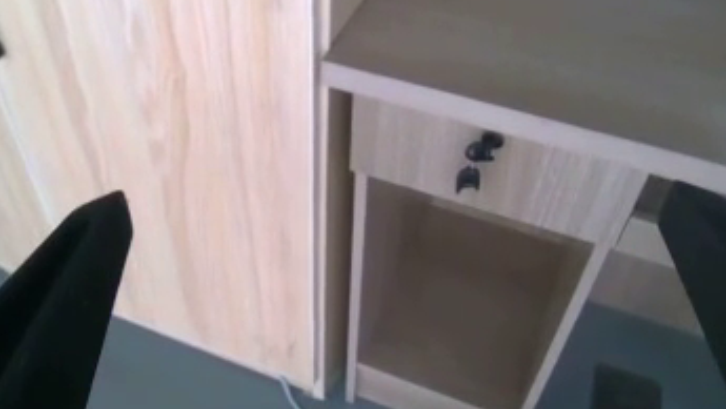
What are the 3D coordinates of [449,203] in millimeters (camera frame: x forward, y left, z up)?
(1100, -133, -1)

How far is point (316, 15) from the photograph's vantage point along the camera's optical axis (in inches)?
22.44

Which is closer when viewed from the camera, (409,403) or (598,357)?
(409,403)

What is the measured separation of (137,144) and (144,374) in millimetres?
420

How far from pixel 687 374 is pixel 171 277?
76.7 cm

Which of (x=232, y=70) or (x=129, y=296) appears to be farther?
(x=129, y=296)

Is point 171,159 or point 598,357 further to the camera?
point 598,357

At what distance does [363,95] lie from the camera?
0.60 metres

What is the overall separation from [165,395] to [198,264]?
0.852ft

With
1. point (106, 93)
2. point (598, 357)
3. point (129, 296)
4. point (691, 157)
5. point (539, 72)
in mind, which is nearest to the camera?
point (691, 157)

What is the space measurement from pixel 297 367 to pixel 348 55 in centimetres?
48.1

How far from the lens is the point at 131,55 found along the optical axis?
653 mm

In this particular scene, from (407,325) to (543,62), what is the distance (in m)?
0.48

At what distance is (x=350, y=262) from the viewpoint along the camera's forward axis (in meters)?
0.83

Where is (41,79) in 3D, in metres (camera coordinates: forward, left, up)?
(0.714, 0.338, 0.130)

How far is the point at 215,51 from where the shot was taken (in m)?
0.62

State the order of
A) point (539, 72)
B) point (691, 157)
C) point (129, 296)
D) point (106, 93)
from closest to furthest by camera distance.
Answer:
point (691, 157)
point (539, 72)
point (106, 93)
point (129, 296)

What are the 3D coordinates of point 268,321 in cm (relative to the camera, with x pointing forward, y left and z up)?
(86.9, 12.2, -15.0)

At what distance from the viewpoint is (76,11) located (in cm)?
63.9

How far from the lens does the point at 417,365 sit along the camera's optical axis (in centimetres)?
93.5

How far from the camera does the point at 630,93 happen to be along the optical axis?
58.3 cm

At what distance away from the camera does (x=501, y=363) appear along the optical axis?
0.94 meters

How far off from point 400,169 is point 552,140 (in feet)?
0.48
